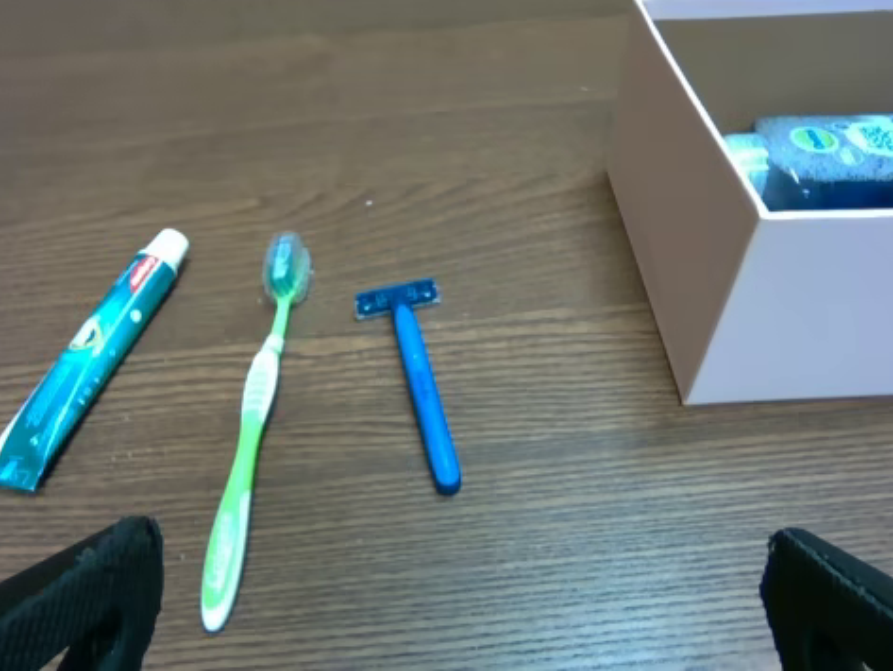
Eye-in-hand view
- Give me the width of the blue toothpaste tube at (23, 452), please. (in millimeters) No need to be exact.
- 23 millimetres
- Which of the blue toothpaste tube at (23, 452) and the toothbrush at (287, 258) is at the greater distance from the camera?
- the toothbrush
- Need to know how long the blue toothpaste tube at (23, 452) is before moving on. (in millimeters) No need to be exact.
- 146 millimetres
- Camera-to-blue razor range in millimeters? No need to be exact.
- 306 millimetres
